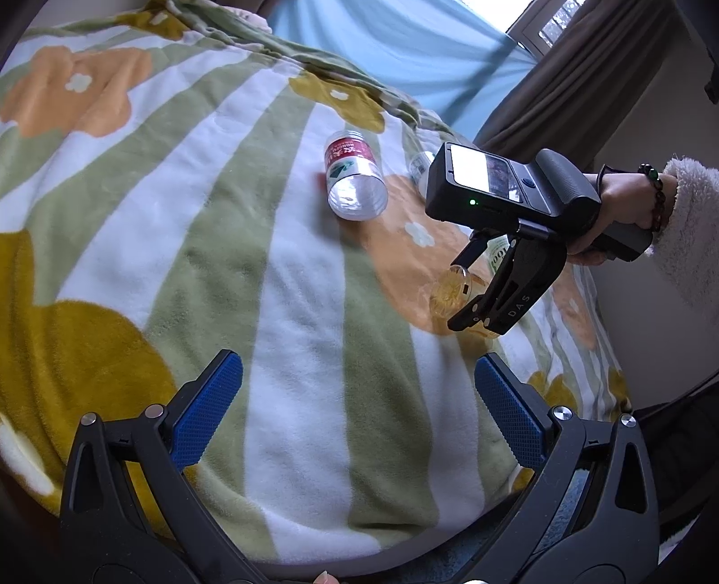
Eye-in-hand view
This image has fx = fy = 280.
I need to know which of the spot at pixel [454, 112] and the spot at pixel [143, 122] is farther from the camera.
the spot at pixel [454, 112]
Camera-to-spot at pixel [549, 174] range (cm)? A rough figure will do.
14 cm
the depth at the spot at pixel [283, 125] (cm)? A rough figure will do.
35 cm
